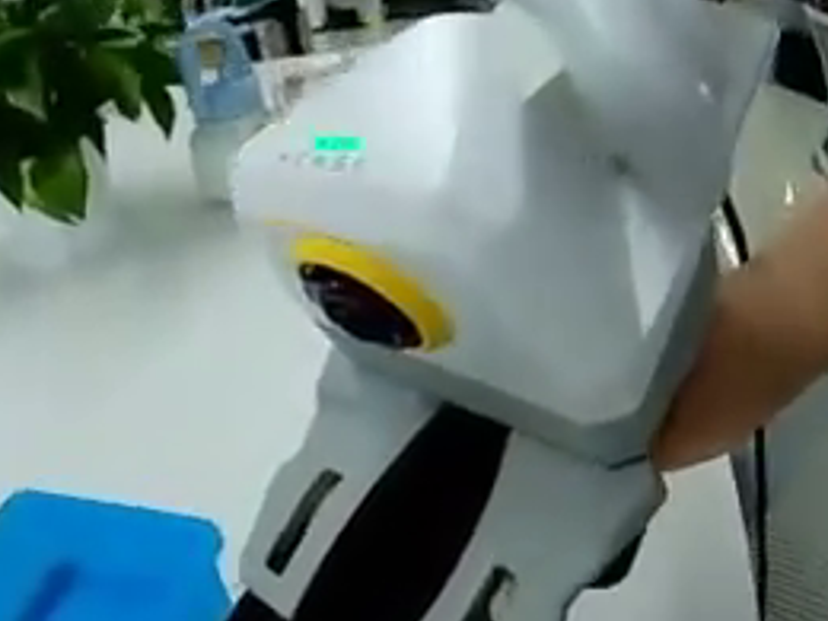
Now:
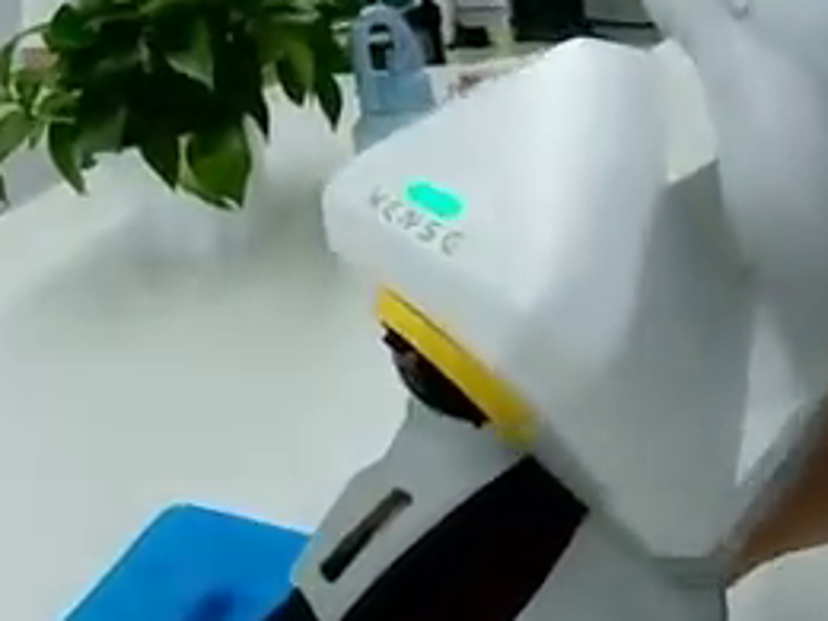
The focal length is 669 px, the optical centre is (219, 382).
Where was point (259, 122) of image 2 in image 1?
[95, 141]
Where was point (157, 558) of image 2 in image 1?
[13, 536]
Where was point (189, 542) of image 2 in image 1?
[35, 522]
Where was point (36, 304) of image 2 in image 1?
out of view
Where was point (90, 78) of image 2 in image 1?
out of view
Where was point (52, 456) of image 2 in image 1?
out of view
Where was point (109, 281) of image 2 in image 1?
out of view
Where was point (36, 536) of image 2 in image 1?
out of view
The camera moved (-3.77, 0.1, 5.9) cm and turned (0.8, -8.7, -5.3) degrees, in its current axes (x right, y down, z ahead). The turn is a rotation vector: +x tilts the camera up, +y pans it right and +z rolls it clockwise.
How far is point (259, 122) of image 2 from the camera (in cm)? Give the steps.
In image 1: (95, 141)
Lens distortion: too large to triangulate
Estimated depth ≈ 56.3 cm
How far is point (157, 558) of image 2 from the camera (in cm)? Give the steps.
In image 1: (13, 536)
Lens distortion: too large to triangulate
Estimated depth ≈ 27.3 cm
